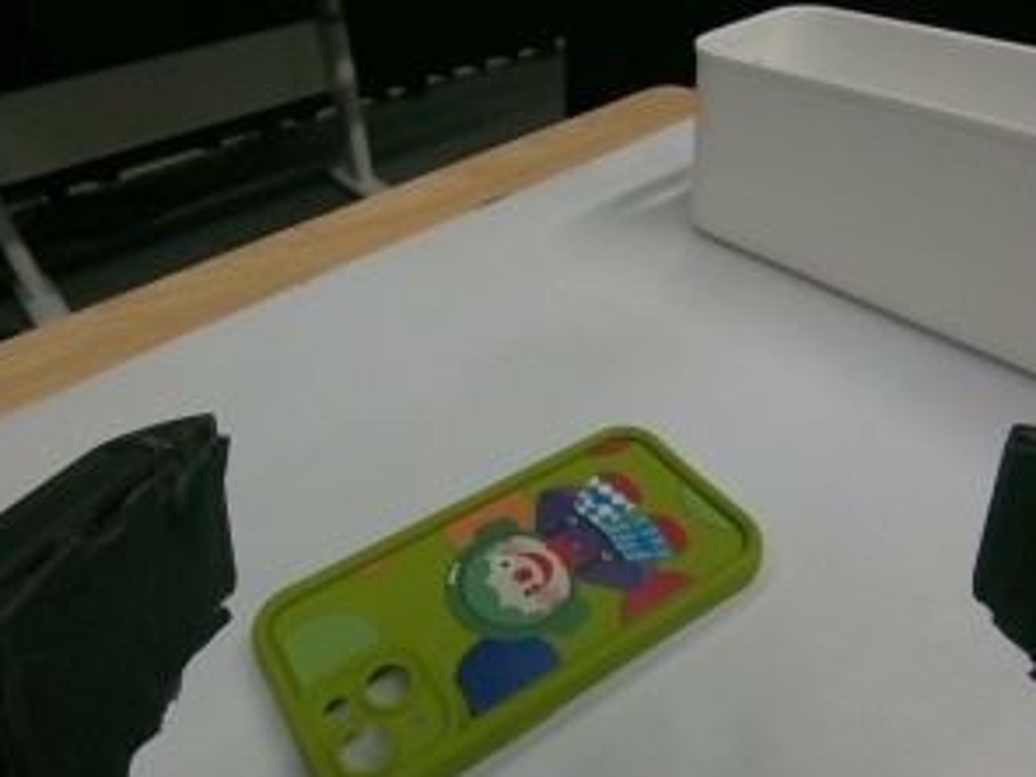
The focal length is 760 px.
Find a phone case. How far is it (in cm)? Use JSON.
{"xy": [432, 642], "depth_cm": 21.8}
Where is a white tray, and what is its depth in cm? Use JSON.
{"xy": [1020, 190], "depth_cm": 27.5}
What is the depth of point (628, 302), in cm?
36.2
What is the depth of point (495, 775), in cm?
19.9
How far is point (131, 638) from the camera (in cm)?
6.5
